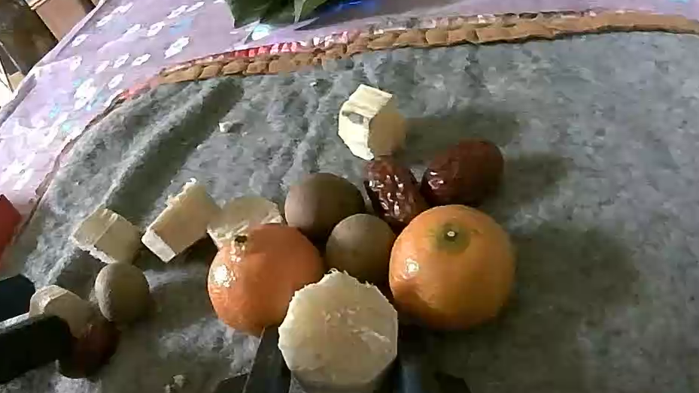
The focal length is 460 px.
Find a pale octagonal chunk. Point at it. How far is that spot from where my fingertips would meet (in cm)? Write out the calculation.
Where the fingertips would meet: pixel (340, 349), depth ≈ 12.9 cm
Pale octagonal chunk: pixel (339, 338), depth ≈ 10.2 cm
Forward = object depth - fingertip depth = 10.2 - 12.9 = -2.7 cm
Right of the fingertips ≈ -0.1 cm
Down from the fingertips ≈ -1.0 cm
Distance = √(forward² + right² + down²) = √((-2.7)² + (-0.1)² + (-1.0)²) = 2.9 cm
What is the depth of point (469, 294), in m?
0.11
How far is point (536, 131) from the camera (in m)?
0.15
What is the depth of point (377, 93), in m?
0.16
